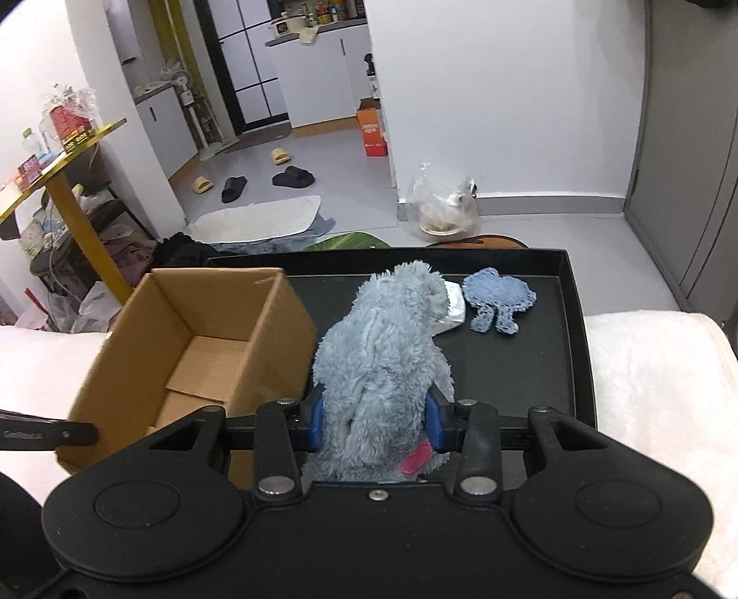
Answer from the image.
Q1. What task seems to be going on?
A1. Picking up a fluffy plush toy, perhaps to box it.

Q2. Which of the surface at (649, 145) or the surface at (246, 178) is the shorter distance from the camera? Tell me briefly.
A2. Closer: the surface at (649, 145)

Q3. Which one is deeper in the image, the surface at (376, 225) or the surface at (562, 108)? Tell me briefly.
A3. The surface at (376, 225), by depth.

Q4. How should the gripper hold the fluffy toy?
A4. Squeeze its soft body gently but firmly from both sides so it doesn't slip.

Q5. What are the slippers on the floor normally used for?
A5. They are worn on the feet for walking around indoors.

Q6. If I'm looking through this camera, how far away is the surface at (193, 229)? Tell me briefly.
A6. Depth: 1.524 metres.

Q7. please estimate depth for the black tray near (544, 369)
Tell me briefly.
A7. Roughly 0.254 metres from the viewpoint.

